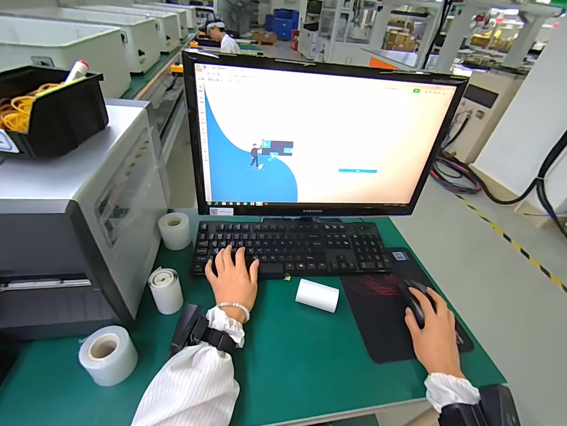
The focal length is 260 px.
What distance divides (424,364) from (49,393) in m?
0.588

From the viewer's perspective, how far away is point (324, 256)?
59.6cm

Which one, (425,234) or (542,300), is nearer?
(542,300)

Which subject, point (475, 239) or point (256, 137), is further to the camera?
point (475, 239)

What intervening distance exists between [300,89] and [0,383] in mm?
637

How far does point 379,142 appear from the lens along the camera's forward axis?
0.541 meters

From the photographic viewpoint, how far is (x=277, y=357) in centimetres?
44.2

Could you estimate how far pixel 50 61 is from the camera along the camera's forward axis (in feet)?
2.538

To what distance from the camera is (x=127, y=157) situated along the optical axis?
43.6 centimetres

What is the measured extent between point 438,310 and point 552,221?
6.752 ft

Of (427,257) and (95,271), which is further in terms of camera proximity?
(427,257)

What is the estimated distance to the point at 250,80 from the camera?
1.464 feet

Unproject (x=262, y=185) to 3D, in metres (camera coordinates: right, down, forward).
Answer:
(-0.045, -0.059, 0.564)

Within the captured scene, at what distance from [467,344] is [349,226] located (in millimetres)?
324

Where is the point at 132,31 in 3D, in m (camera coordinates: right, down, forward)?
(-0.754, -0.902, 1.306)

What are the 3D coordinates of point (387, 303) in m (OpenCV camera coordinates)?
(0.212, 0.184, 0.534)

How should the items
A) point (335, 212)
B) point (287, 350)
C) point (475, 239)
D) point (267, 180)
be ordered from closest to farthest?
point (287, 350)
point (267, 180)
point (335, 212)
point (475, 239)

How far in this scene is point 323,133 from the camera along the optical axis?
52.1 centimetres

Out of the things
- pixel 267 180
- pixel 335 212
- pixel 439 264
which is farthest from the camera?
pixel 439 264

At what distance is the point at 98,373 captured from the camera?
1.192 feet

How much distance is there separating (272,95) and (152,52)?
1.532 metres

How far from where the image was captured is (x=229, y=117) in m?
0.476

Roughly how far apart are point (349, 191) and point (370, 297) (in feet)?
0.758
